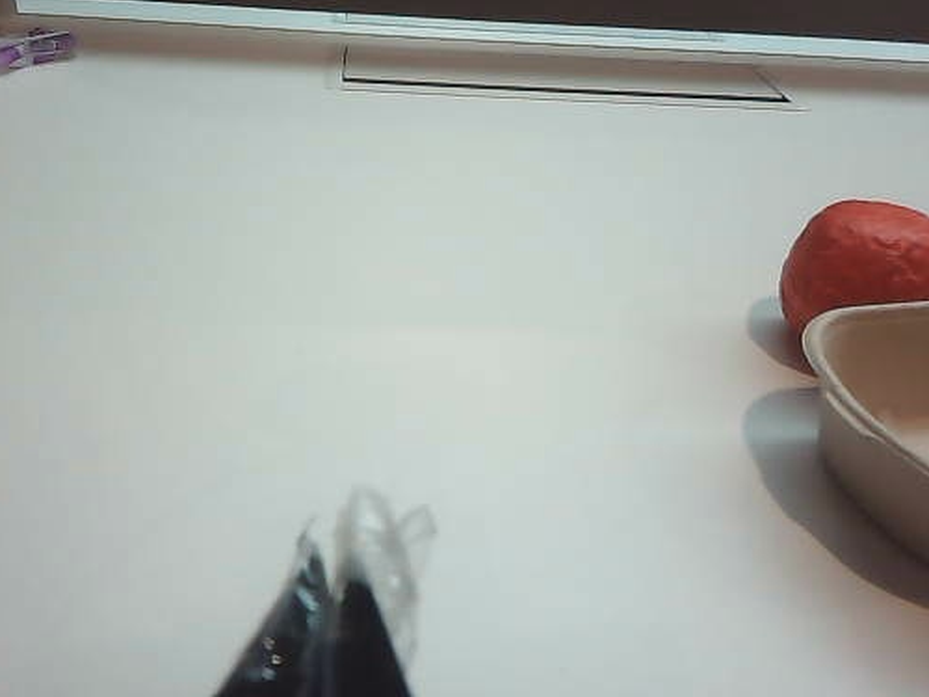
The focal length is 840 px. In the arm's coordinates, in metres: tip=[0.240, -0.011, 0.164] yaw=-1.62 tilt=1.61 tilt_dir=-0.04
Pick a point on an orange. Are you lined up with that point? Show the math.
Orange: at (874, 266)
Where the gripper would land, going straight down: below the picture
Error right in the picture ≈ 0.206 m
Error up in the picture ≈ 0.253 m
Picture right, in the arm's axes = (cos(yaw), sin(yaw)) = (cos(-1.62), sin(-1.62)) = (-0.049, -0.999)
Picture up, in the arm's axes = (-sin(yaw), cos(yaw)) = (0.999, -0.049)
Move = error right × picture right + error up × picture up = 0.206 × (-0.049, -0.999) + 0.253 × (0.999, -0.049) = (0.243, -0.218) m
Target = tip + move = (0.240, -0.011) + (0.243, -0.218) = (0.483, -0.229) m
Distance to move = √(0.243² + (-0.218)²) = 0.326 m
Lined up (within 0.02 m)? 0.326 ≥ 0.02, so no
